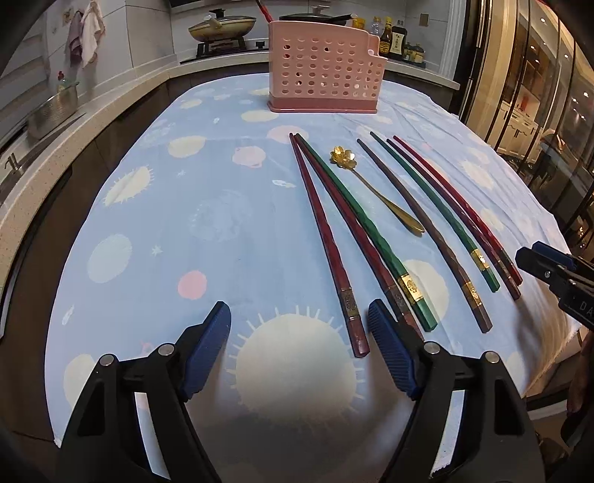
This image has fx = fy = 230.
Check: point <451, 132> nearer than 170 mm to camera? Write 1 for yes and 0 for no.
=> 0
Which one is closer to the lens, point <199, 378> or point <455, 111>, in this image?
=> Point <199, 378>
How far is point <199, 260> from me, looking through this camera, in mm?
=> 140 mm
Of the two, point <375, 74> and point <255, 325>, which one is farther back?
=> Point <375, 74>
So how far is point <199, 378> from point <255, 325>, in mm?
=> 48 mm
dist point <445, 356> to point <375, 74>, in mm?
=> 384 mm
